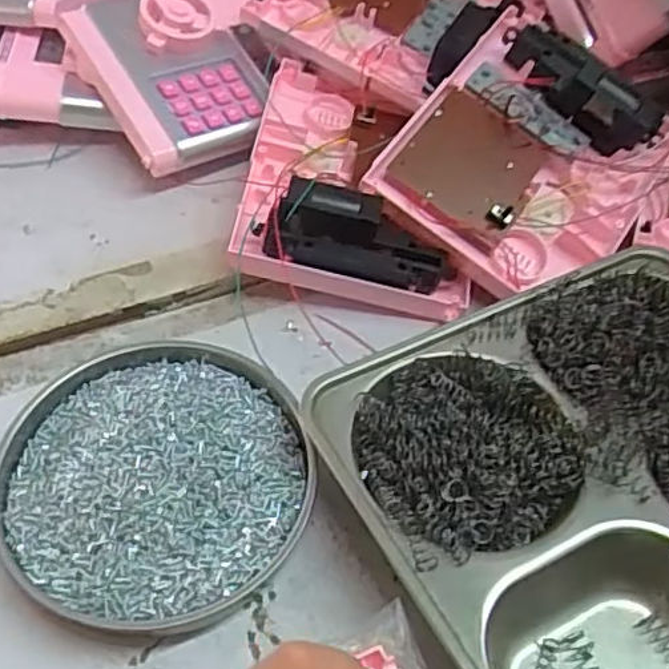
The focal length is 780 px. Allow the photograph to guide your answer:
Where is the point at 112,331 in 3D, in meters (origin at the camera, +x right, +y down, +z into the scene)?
(-0.120, -0.001, 0.417)

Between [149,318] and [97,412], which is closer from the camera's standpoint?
[97,412]

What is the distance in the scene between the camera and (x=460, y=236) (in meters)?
0.425

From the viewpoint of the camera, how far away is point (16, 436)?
34.8cm

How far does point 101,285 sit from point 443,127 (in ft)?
0.701

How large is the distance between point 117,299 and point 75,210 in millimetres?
84

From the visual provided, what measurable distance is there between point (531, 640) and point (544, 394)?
0.341 feet

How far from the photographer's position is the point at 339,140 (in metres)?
0.471

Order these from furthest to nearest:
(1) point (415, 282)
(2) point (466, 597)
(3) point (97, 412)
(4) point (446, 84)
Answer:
1. (4) point (446, 84)
2. (1) point (415, 282)
3. (3) point (97, 412)
4. (2) point (466, 597)

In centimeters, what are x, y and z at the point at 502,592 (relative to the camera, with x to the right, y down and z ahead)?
(6.3, 9.7, 29.6)

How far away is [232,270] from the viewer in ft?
1.397

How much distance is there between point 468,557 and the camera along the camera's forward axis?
29.9cm

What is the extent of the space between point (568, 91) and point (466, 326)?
16.7 cm

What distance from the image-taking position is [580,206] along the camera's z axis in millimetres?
444

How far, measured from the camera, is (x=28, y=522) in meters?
0.323

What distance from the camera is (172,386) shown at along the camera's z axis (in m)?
0.366

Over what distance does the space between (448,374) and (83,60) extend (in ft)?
1.038

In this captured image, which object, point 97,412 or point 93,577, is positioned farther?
point 97,412

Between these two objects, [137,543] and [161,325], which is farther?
[161,325]

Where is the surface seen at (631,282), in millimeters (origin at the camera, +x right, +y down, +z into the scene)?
(147, -26, 390)

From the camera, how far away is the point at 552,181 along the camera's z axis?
444mm

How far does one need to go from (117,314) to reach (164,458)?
0.106 metres

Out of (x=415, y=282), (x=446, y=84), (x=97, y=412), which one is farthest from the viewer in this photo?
(x=446, y=84)
